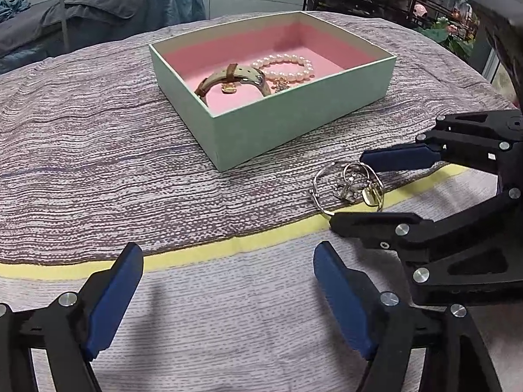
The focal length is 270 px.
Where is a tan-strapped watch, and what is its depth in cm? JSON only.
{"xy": [233, 73], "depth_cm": 16.3}
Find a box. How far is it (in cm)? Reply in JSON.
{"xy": [238, 126], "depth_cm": 16.4}
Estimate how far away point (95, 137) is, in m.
0.216
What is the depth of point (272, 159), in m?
0.191
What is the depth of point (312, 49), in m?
0.304
